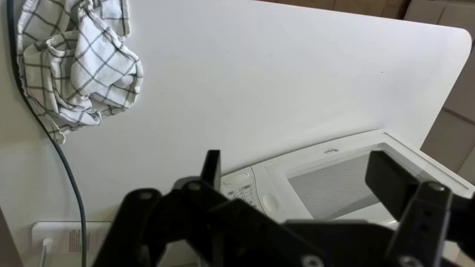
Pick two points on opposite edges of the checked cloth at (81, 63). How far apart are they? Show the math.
Real span ≈ 20.1 cm
Edge pixels: (18, 77), (133, 52)
Apparent span = √((133 − 18)² + (77 − 52)²) = 118 px
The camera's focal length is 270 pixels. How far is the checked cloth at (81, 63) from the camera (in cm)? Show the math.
Distance from the camera = focal length × real span / apparent span = 270 × 20.1 / 118 = 46.0 cm
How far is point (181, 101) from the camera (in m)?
0.61
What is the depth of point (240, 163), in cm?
74.0
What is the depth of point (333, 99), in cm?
72.0
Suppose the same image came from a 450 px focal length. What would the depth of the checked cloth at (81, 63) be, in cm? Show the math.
Distance from the camera = focal length × real span / apparent span = 450 × 20.1 / 118 = 76.7 cm
